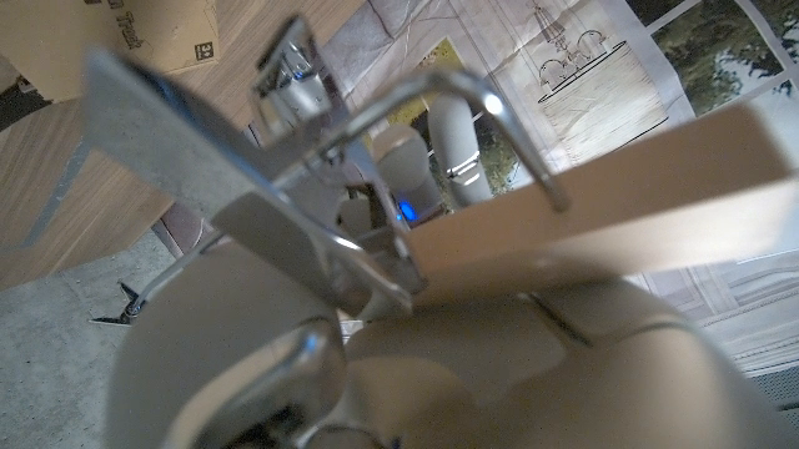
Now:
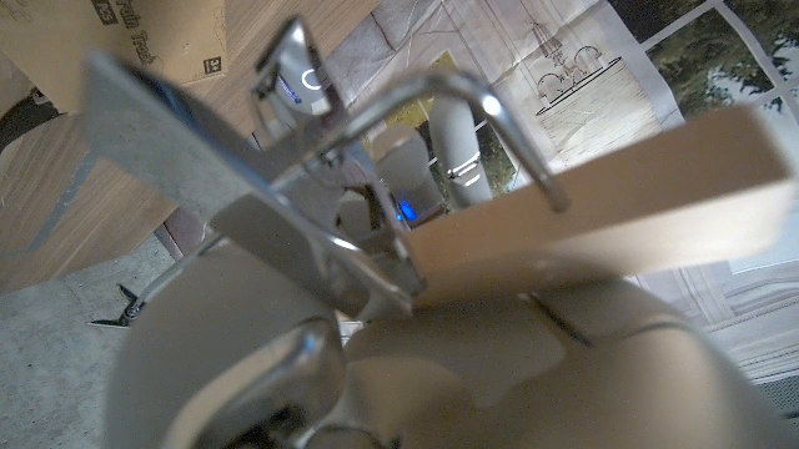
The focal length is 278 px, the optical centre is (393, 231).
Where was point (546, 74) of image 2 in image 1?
[548, 60]
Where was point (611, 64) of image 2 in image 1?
[615, 48]
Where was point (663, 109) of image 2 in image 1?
[669, 94]
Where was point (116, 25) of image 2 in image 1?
[100, 5]
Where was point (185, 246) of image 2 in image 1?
[182, 242]
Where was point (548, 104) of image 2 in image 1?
[550, 91]
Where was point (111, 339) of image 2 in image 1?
[110, 336]
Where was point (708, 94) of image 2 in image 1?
[716, 78]
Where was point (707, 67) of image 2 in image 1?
[714, 50]
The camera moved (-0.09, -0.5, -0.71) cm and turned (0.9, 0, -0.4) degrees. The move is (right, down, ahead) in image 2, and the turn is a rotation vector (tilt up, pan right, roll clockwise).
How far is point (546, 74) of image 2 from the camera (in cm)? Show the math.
Match in image 1: (548, 60)
Lens distortion: small, but non-square pixels can throw off triangulation
Estimated depth ≈ 39.3 cm
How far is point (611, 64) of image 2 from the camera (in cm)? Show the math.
Match in image 1: (615, 48)
Lens distortion: small, but non-square pixels can throw off triangulation
Estimated depth ≈ 36.7 cm
